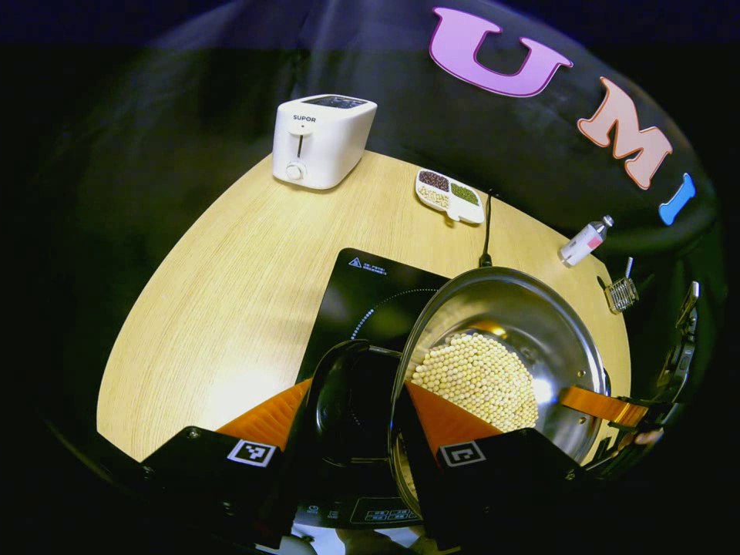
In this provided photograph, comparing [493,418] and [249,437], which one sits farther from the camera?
[493,418]

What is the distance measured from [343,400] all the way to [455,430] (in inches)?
2.40

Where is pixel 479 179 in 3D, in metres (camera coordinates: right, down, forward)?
(0.300, -0.302, 0.573)

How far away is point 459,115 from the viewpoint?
1.385 ft

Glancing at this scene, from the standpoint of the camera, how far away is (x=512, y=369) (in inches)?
7.89

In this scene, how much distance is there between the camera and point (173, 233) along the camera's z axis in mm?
287

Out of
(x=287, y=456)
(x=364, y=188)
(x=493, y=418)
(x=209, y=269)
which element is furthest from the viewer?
(x=364, y=188)

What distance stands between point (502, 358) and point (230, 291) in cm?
29.0

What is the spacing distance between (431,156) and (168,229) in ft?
1.982

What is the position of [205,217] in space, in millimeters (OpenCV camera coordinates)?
(-226, -96, 277)

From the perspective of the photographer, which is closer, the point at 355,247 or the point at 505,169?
the point at 355,247

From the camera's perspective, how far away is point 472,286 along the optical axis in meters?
0.183

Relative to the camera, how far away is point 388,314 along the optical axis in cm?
22.3

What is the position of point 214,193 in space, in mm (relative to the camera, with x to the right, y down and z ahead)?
(-281, -176, 361)

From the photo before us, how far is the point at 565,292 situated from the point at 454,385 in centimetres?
46.2

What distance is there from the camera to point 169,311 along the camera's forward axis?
0.630 feet

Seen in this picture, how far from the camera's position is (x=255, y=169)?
0.375m

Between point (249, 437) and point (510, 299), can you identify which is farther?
point (510, 299)

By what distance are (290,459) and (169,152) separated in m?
0.418

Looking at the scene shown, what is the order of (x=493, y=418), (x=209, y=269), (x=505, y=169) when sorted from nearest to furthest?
(x=493, y=418), (x=209, y=269), (x=505, y=169)

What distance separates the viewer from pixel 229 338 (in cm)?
20.3

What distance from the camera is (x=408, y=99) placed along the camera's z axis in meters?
0.412

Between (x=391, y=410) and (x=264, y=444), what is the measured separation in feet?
0.220
